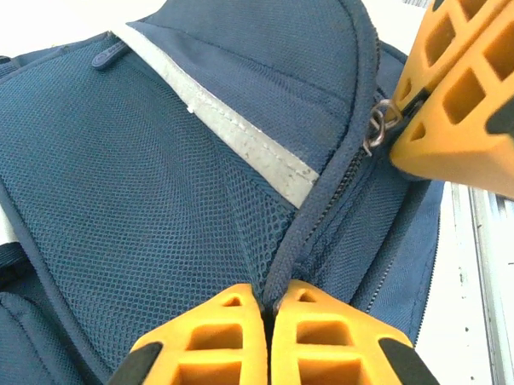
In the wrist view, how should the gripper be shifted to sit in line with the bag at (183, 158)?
3.6 cm to the left, 1.7 cm up
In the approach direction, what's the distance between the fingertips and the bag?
6.2 cm
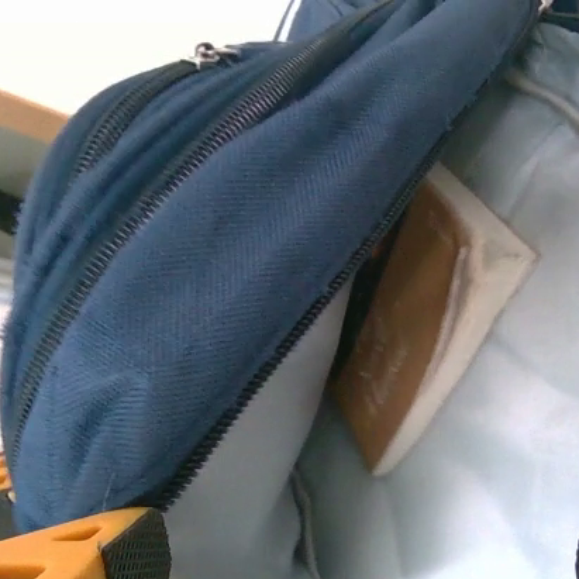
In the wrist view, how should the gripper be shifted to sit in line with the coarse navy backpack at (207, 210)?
3.4 cm to the left, 4.4 cm up
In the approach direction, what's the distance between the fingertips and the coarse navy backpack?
4.2 cm
